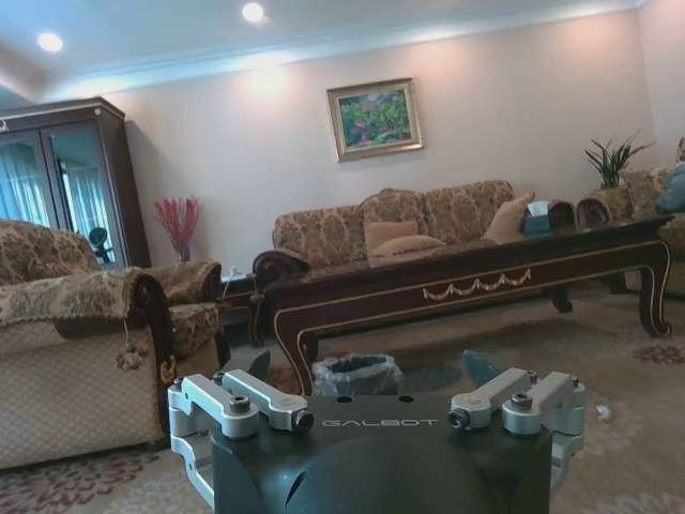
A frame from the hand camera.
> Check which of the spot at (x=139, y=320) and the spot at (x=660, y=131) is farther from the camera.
The spot at (x=660, y=131)
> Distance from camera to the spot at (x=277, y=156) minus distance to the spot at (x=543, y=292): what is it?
Approximately 84 centimeters
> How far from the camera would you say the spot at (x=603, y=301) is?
Approximately 260 centimeters
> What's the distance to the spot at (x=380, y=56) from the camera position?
Approximately 383 centimeters
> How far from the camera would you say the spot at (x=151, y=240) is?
Approximately 375 centimeters
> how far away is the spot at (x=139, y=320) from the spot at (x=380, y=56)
Approximately 333 centimeters
